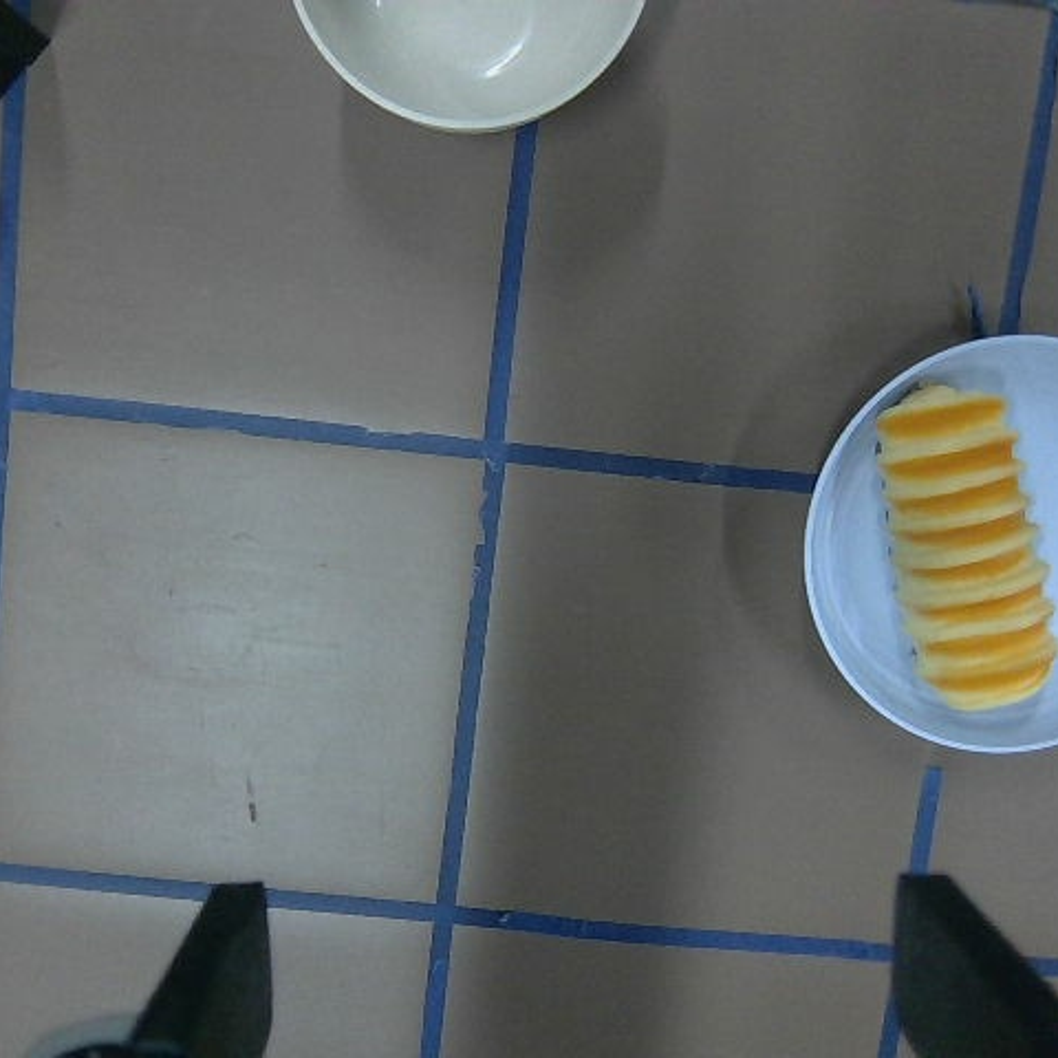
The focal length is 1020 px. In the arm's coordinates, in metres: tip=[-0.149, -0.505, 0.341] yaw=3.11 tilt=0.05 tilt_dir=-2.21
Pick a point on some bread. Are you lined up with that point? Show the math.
Bread: at (970, 578)
Where the gripper would land: (505, 599)
Offset right in the picture ~ 0.213 m
Offset up in the picture ~ 0.012 m
Picture right, in the arm's axes = (cos(yaw), sin(yaw)) = (cos(3.11), sin(3.11)) = (-1.000, 0.032)
Picture up, in the arm's axes = (-sin(yaw), cos(yaw)) = (-0.032, -1.000)
Move = offset right * picture right + offset up * picture up = 0.213 * (-1.000, 0.032) + 0.012 * (-0.032, -1.000) = (-0.213, -0.005) m
Target = tip + move = (-0.149, -0.505) + (-0.213, -0.005) = (-0.362, -0.510) m
Length of the move = sqrt((-0.213)**2 + (-0.005)**2) = 0.213 m
Lined up (within 0.02 m)? 0.213 >= 0.02, so no
